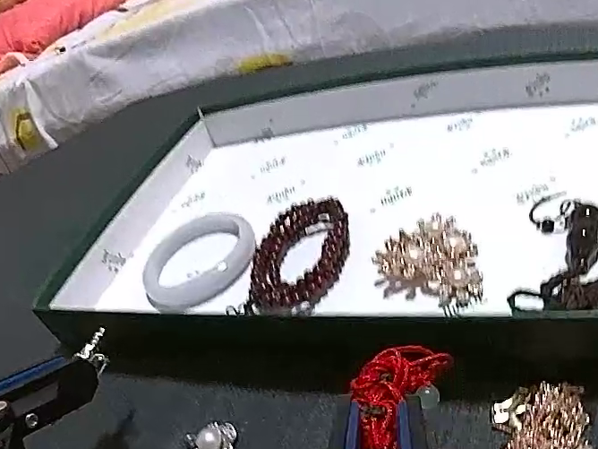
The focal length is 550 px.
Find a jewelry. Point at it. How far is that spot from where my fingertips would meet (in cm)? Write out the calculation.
Where the fingertips would meet: at (383, 429), depth ≈ 12.9 cm
Jewelry: at (435, 259), depth ≈ 24.0 cm
Ahead = object depth - fingertip depth = 24.0 - 12.9 = 11.1 cm
Right of the fingertips ≈ 2.4 cm
Down from the fingertips ≈ -4.4 cm
Total distance = √(ahead² + right² + down²) = √(11.1² + 2.4² + (-4.4)²) = 12.2 cm
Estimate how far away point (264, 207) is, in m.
0.326
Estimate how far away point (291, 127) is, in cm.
38.6
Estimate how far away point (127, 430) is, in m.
0.224
